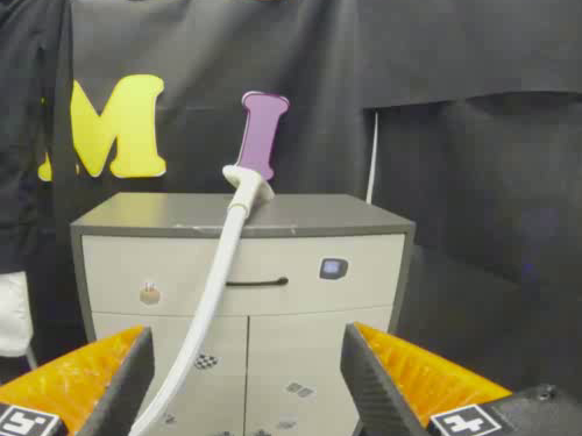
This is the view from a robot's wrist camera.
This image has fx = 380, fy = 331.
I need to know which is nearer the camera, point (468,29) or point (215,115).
In the depth comparison of point (468,29) and point (215,115), the closer one is point (468,29).

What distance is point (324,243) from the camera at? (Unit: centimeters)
The camera depth at point (324,243) is 56.5 cm.

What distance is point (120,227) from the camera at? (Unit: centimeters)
Point (120,227) appears at a camera distance of 49.0 cm.

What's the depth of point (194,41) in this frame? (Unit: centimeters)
Point (194,41) lies at roughly 88.8 cm from the camera.

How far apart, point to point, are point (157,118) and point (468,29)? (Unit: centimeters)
From point (157,118) to point (468,29) it is 81.8 cm.

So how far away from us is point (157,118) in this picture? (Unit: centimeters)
The range from the camera to point (157,118) is 91.7 cm.

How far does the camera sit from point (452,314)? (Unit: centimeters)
The camera is separated from point (452,314) by 86.2 cm.

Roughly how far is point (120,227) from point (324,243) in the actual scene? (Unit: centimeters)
Taking depth into account, point (120,227) and point (324,243) are 29.9 cm apart.

